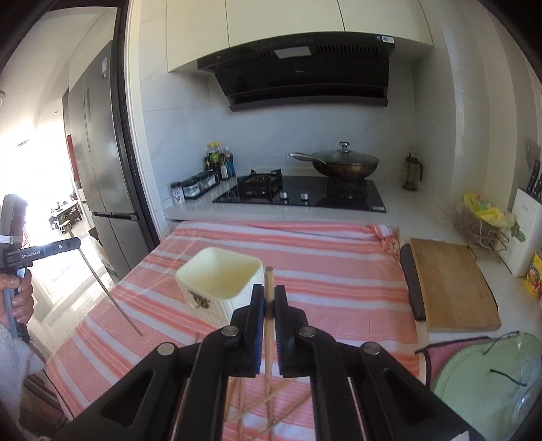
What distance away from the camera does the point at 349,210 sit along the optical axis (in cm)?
72.9

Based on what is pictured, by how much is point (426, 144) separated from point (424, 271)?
72.7cm

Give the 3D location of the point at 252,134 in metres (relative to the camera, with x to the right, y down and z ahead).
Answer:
(-0.090, -0.615, 1.186)

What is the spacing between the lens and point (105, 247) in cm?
141.7

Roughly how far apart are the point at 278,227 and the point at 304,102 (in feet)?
2.333

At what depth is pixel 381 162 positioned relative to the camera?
100.1cm

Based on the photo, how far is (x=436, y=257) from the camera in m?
0.404

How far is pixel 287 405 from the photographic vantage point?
258 mm

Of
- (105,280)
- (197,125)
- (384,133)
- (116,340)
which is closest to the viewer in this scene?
(116,340)

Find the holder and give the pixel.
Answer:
[220,275]

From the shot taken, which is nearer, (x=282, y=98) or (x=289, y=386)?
(x=289, y=386)

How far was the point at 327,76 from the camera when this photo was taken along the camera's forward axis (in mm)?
756

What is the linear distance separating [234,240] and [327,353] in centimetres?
67.7

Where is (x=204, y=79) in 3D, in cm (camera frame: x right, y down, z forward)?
(-40.6, -99.7, 102.9)

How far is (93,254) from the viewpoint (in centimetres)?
231.9

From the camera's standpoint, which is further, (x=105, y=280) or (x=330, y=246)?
(x=105, y=280)

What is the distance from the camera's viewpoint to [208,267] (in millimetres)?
463

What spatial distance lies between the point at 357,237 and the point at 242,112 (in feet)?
3.314
